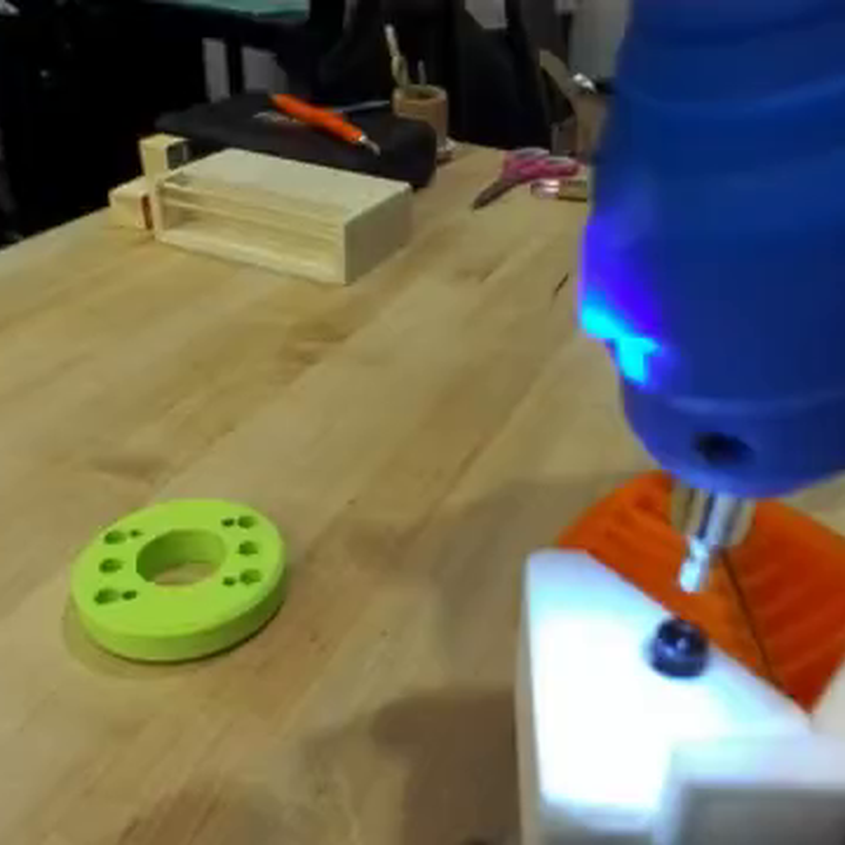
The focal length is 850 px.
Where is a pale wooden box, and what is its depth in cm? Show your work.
Location: (287, 214)
Opposite edges: (155, 190), (406, 240)
Size in the image = sqrt((406 - 155)^2 + (240 - 190)^2) = 256 px
Physical size: about 21.2 cm
Depth = focal length * physical size / size in the image = 850 * 21.2 / 256 = 70.4 cm
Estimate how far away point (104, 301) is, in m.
0.62
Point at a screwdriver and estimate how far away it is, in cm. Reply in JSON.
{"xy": [313, 116], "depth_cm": 81.4}
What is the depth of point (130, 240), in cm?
71.6
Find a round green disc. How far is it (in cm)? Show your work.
Location: (177, 578)
Opposite edges: (71, 580), (282, 580)
Size in the image = 282 - 71 = 211 px
Physical size: about 8.7 cm
Depth = focal length * physical size / size in the image = 850 * 8.7 / 211 = 35.0 cm
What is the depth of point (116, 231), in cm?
73.4
